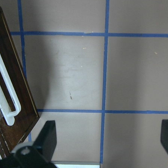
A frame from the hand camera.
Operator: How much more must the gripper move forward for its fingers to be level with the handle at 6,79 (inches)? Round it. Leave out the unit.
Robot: 8
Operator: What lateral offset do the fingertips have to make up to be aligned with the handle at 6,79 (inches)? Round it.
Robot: 8 left
